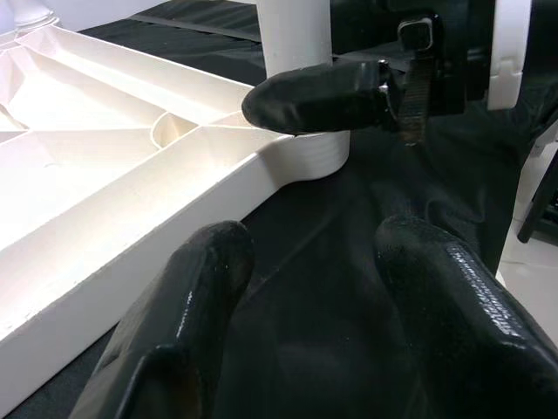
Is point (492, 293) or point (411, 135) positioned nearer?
point (492, 293)

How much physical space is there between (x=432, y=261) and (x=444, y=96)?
0.092m

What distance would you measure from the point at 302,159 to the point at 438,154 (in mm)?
98

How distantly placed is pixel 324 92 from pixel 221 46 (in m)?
0.342

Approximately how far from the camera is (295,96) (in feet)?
0.452

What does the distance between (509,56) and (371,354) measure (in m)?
0.122

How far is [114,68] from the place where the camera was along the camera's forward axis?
345 millimetres

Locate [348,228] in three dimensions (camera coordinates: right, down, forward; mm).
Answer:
(37, 11, 199)

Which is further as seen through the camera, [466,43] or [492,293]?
[466,43]

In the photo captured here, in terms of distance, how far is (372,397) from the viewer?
0.449 ft

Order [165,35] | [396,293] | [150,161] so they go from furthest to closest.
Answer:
[165,35] > [150,161] > [396,293]

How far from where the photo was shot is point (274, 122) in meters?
0.147

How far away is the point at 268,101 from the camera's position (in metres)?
0.144

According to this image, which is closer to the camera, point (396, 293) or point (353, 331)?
point (396, 293)

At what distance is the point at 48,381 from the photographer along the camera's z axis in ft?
0.467

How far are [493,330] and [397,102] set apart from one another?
0.309 ft

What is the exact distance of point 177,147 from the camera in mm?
200

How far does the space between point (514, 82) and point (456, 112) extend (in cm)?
2.4

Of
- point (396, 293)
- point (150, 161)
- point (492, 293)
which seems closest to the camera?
point (492, 293)

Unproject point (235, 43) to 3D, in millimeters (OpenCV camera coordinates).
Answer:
(-55, -198, 428)

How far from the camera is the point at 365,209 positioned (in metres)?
0.207

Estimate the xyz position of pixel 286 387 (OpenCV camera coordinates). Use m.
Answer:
(0.002, 0.074, 0.146)

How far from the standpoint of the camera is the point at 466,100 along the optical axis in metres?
0.137
